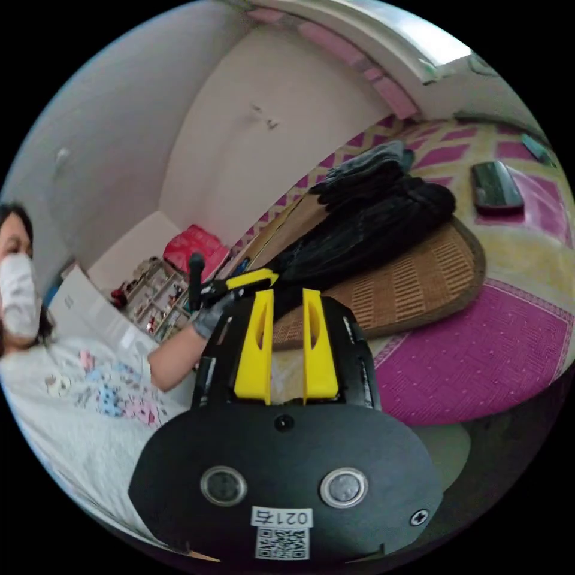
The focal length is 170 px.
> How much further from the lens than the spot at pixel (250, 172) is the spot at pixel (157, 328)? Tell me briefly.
Close to 1.5 ft.
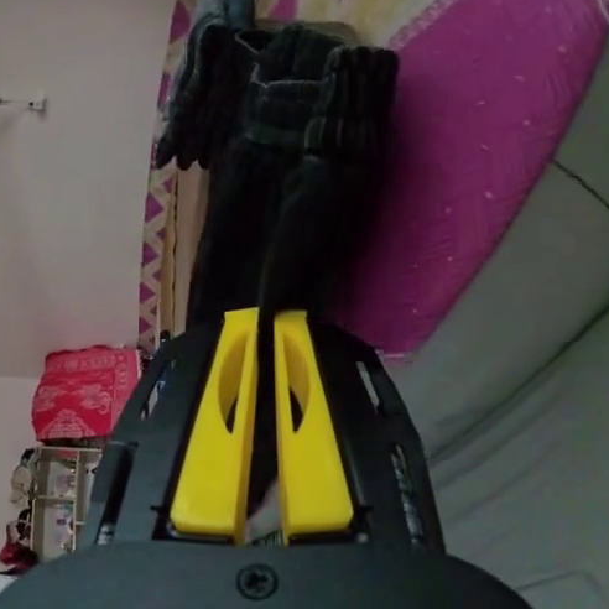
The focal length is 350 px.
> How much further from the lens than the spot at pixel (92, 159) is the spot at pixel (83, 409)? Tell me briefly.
Close to 2.7 ft.
